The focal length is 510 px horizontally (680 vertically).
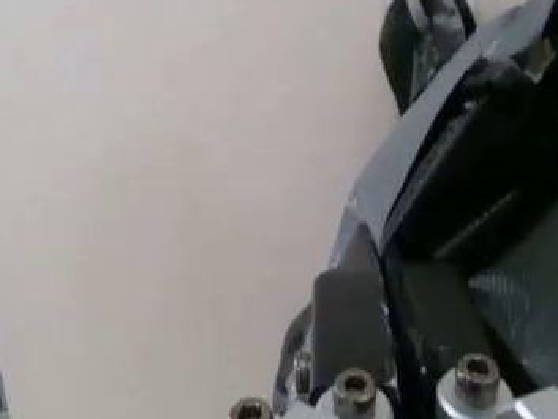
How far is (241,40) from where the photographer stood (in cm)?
41.5

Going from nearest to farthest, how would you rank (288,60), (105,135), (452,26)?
(452,26) → (288,60) → (105,135)

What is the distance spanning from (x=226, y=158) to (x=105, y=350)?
0.726 feet

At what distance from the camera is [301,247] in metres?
0.391

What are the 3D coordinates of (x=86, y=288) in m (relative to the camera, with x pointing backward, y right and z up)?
(-0.550, -0.199, -0.062)

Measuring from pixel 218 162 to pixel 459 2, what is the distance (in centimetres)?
22.0

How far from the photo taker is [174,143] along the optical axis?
464 mm

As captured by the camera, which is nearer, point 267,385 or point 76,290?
point 267,385

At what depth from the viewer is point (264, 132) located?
406 mm

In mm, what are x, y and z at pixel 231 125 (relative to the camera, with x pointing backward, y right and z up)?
(-425, -37, 50)

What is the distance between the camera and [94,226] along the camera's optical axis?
53.6 cm

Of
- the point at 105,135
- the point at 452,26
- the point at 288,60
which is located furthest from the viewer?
the point at 105,135

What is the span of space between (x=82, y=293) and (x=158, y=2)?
0.242 m

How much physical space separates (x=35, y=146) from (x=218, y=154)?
265 mm

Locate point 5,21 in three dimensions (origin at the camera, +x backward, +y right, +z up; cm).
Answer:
(-60.5, -30.2, 15.6)

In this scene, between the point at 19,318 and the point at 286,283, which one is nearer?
the point at 286,283

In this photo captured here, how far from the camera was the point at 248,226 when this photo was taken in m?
0.420

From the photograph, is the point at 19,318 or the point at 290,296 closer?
the point at 290,296

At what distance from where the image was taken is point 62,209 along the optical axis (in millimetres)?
566

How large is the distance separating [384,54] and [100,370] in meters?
0.395

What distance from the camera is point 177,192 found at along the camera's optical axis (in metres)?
0.465

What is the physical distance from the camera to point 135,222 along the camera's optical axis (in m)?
0.500

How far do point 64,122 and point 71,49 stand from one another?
0.057 metres
